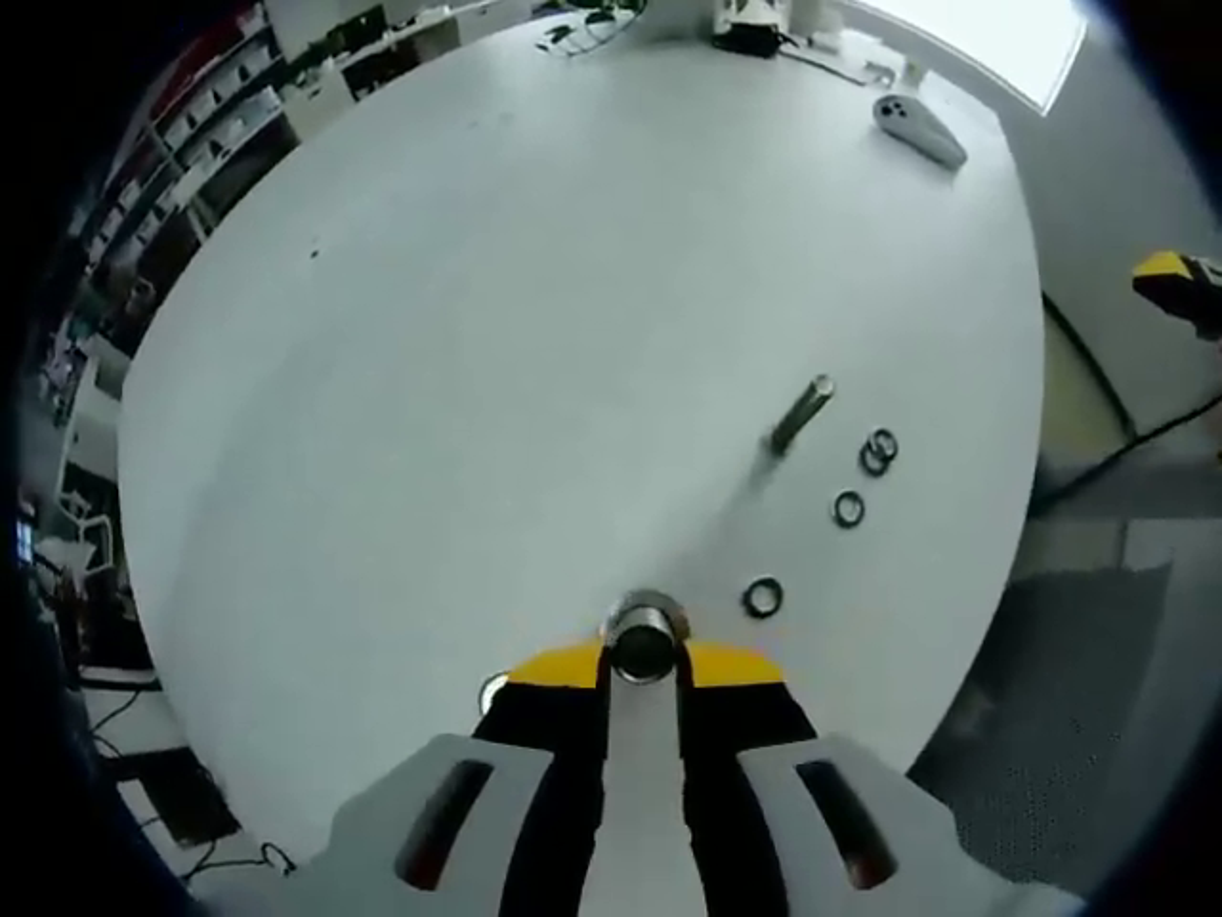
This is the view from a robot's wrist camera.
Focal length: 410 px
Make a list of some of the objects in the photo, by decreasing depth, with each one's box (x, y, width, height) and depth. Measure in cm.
1. black ring: [867, 428, 32, 36], 18.9 cm
2. black ring: [859, 441, 33, 37], 18.6 cm
3. black ring: [832, 491, 33, 38], 17.9 cm
4. metal bolt: [768, 374, 66, 84], 13.3 cm

